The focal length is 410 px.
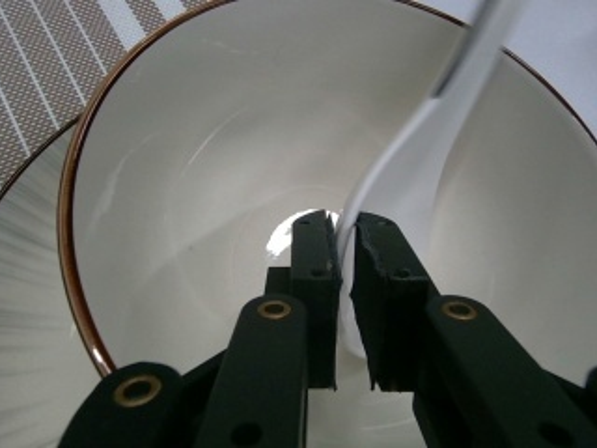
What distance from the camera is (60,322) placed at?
0.118 m

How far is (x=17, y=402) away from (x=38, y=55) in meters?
0.135

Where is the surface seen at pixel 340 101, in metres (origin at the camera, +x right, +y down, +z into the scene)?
(0.013, -0.038, 0.126)

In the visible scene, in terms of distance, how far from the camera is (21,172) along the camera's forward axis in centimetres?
11.2

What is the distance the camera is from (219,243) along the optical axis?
139mm

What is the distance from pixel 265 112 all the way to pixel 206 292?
0.060 m

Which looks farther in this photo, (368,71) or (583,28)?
(583,28)

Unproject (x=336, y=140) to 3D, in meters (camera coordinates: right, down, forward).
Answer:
(0.013, -0.028, 0.138)

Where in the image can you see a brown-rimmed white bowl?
(191,140)

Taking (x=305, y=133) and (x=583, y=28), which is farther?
(x=583, y=28)

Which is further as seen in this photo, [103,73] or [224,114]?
[103,73]

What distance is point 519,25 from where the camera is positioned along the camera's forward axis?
0.222 meters

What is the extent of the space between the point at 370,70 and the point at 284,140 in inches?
1.42

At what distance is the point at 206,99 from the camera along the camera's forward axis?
0.108 metres

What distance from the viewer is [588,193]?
0.092 meters

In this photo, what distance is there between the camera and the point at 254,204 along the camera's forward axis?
14.5 cm

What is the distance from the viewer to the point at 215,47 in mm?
100

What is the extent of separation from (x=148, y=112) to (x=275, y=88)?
41 millimetres

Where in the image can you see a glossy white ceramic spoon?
(418, 168)
